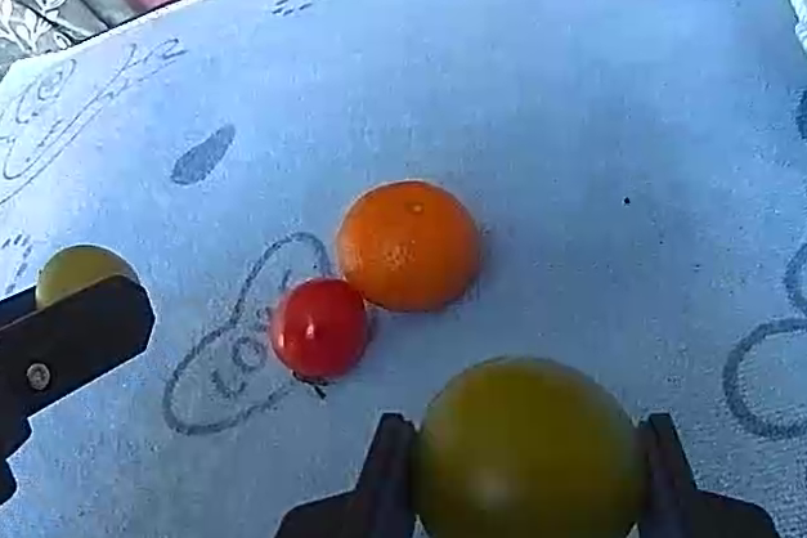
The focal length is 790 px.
Asked which side of the yellow-green tomato at (524, 463) the red tomato at (317, 323) is on, which answer would be the truth, right or left?
Left.
Looking from the camera, where would a wedge on the yellow-green tomato at (524, 463) stop it from drifting sideways into the red tomato at (317, 323), right or left?
Left.
If a sonar at the camera pinged, whose echo would come back first, the yellow-green tomato at (524, 463) or the red tomato at (317, 323)?
The yellow-green tomato.
Would a depth camera at this viewpoint give the yellow-green tomato at (524, 463) a greater depth reading than the red tomato at (317, 323)?
No.
